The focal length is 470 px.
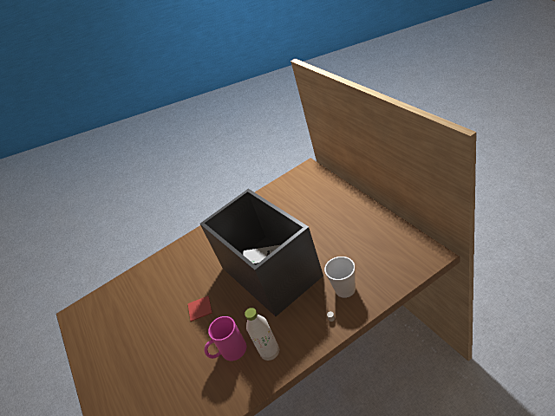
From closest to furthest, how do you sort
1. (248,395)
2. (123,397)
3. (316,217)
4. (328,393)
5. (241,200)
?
(248,395), (123,397), (241,200), (316,217), (328,393)

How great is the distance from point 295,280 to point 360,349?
28.33 inches

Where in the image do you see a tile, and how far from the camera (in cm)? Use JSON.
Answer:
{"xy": [199, 308], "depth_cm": 148.7}

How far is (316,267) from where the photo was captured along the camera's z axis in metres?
1.42

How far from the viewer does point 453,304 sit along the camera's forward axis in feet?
5.39

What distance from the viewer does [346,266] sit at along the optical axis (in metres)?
1.38

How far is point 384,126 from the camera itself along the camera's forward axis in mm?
1404

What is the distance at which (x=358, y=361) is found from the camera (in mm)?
1891

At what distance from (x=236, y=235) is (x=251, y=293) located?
0.21 m

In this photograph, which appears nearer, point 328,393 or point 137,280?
point 137,280

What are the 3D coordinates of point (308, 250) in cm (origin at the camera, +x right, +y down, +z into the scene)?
(8.9, 12.3, 136.3)

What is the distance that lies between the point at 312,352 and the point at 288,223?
1.230ft

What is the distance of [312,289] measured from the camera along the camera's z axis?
4.712 ft

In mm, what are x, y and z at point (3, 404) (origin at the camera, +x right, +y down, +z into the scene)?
(-1312, 941, 2181)

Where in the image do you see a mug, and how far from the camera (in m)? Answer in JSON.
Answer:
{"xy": [227, 345], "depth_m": 1.270}

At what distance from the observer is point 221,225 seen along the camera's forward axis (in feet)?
4.93

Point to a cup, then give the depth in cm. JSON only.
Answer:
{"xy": [341, 271], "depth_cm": 140.0}

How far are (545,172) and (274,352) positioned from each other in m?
1.85

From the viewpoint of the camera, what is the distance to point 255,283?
1.35 metres

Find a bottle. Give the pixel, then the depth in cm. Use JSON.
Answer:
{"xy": [261, 334], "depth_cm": 121.4}

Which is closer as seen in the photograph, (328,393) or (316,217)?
(316,217)
